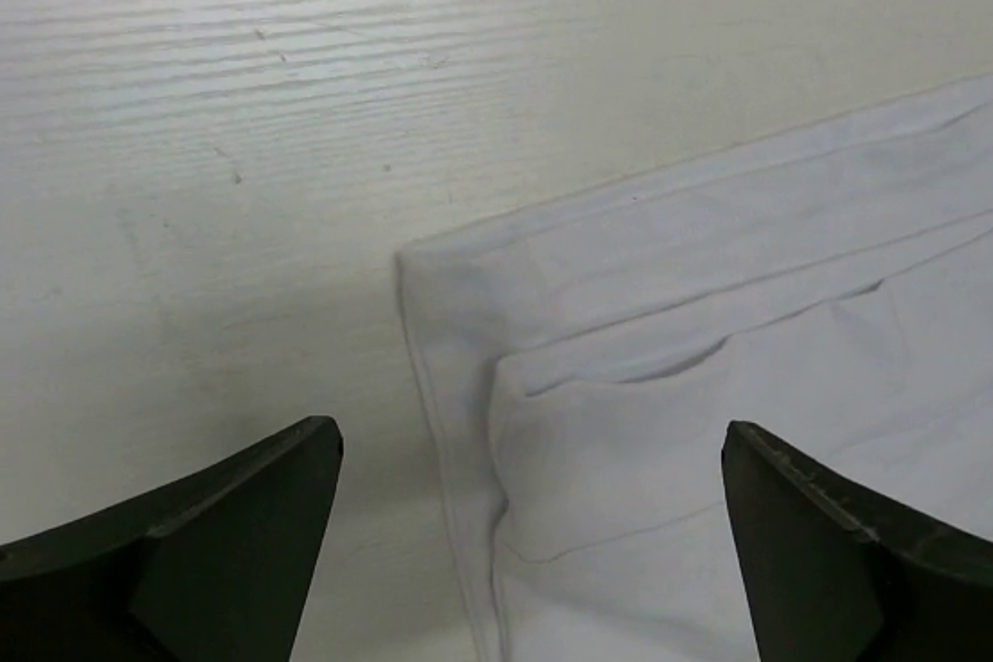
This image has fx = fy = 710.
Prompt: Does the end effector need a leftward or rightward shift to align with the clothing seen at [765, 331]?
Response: right

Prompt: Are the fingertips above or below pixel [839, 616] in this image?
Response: above

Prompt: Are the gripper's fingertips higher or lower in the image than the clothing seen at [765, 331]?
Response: lower

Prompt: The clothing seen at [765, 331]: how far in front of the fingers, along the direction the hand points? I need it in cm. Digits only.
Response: 10.0

